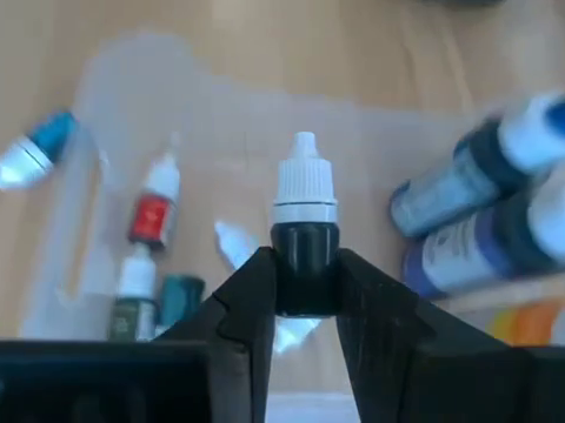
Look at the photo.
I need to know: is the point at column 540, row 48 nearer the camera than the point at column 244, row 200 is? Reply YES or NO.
NO
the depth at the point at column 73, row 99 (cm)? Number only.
20.9
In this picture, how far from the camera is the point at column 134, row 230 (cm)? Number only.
17.7
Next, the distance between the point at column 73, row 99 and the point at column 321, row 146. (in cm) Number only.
14.6
